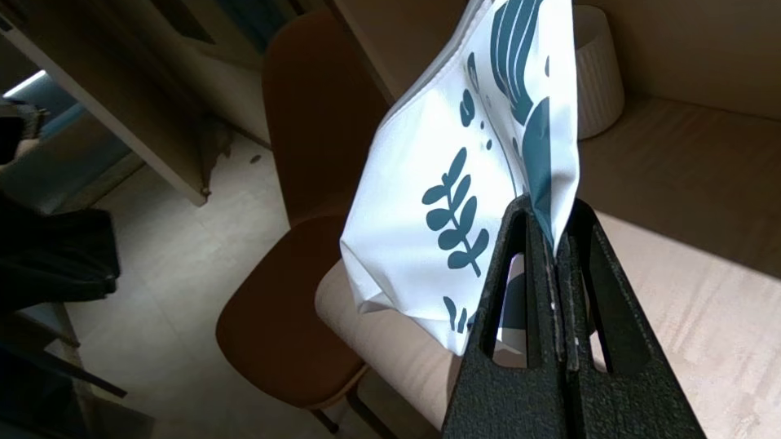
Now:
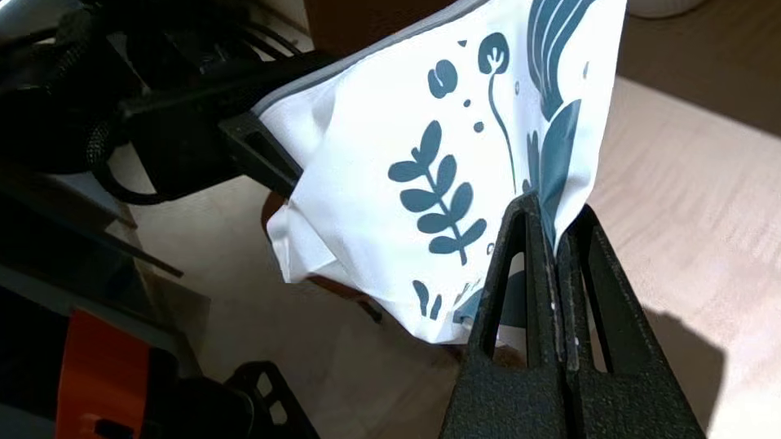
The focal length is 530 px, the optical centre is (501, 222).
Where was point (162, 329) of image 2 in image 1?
out of view
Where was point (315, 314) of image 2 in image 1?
[268, 429]
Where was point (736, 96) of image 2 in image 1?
[637, 206]
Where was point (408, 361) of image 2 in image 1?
out of view
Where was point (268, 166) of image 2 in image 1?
moved
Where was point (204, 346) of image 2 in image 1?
out of view
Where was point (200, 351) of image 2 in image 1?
out of view
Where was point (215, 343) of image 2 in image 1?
out of view
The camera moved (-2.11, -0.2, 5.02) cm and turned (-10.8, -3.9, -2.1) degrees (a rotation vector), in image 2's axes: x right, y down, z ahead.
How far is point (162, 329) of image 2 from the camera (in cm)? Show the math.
Same point in image 1: out of view, so can't triangulate
Depth: about 166.1 cm
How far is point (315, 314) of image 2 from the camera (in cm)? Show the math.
Same point in image 1: (268, 429)
Lens distortion: small
With the camera's turn undone = (268, 429) rotated by (10.8, 3.9, 2.1) degrees = (315, 310)
Parallax in y = 310 - 314 = -4 px, too small to triangulate
Depth: about 149.8 cm
